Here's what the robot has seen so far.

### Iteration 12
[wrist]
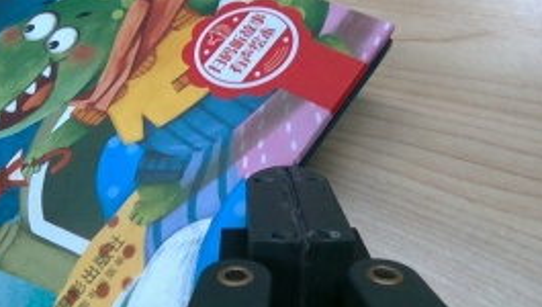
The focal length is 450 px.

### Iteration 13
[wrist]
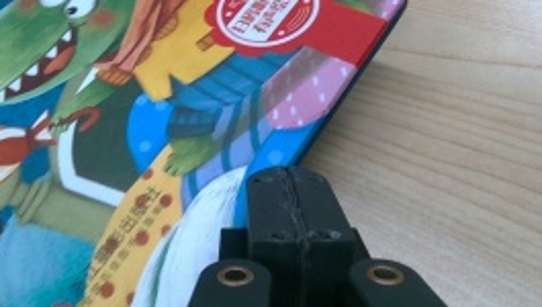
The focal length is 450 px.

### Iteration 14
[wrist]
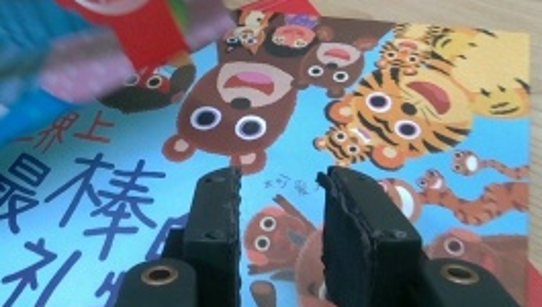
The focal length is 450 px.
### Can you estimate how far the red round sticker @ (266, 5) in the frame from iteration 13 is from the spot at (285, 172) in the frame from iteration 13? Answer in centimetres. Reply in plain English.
Straight line: 6.7 centimetres.

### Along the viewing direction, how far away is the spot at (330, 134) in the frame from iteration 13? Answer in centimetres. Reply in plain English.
It's 14.5 centimetres away.

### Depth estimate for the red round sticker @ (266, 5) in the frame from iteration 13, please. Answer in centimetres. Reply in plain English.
About 14.0 centimetres from the camera.

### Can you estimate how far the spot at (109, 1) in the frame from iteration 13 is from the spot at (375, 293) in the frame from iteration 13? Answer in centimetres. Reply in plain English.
About 13.5 centimetres apart.

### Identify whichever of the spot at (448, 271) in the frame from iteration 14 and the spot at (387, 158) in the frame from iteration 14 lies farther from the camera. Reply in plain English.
The more distant is the spot at (387, 158) in the frame from iteration 14.

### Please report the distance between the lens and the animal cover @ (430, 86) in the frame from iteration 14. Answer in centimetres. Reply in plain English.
16.3 centimetres.

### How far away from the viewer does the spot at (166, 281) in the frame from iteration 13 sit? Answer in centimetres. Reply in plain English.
Estimated at 8.4 centimetres.

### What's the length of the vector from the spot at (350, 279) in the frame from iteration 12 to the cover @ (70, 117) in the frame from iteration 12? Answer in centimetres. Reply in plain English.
8.0 centimetres

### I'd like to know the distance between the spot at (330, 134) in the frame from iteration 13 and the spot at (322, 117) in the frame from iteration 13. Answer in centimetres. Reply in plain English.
About 4.0 centimetres, straight-line.

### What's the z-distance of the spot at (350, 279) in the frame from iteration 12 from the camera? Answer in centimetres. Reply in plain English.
The camera is 6.9 centimetres from the spot at (350, 279) in the frame from iteration 12.

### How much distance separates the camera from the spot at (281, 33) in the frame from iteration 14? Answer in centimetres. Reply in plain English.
Maybe 19.0 centimetres.

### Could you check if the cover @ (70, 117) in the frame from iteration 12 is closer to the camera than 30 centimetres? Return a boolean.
True

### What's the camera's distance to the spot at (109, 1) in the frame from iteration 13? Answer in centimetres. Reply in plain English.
Roughly 15.3 centimetres from the viewpoint.

